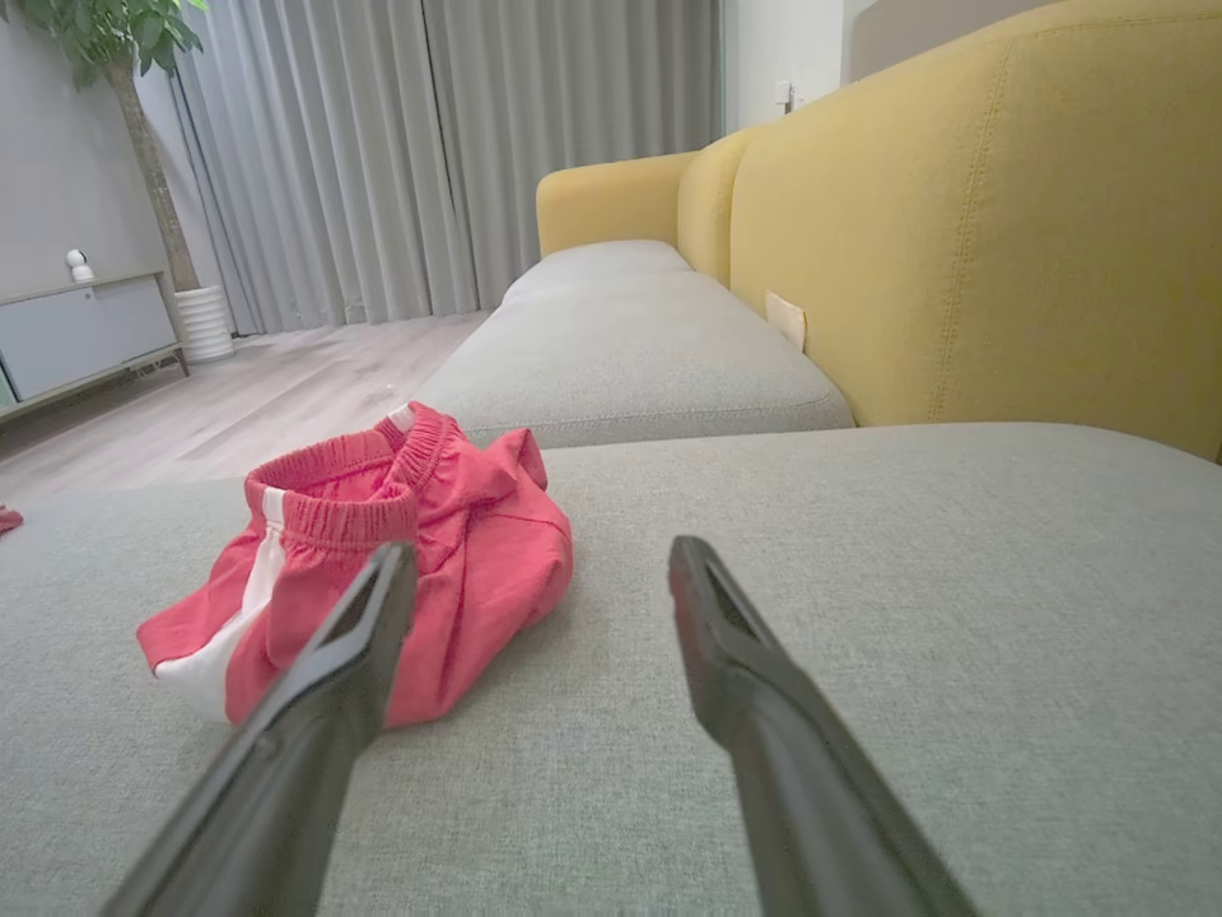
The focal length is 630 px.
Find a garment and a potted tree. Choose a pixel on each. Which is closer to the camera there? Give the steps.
Garment: pixel (438, 479), depth ≈ 28.5 cm
Potted tree: pixel (121, 36), depth ≈ 277.9 cm
Depths: 28.5 < 277.9
Closer to the camera: garment
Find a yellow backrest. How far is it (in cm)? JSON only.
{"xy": [1016, 218], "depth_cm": 51.5}
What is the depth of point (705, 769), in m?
0.22
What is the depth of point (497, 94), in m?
3.44
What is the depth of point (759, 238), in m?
1.25
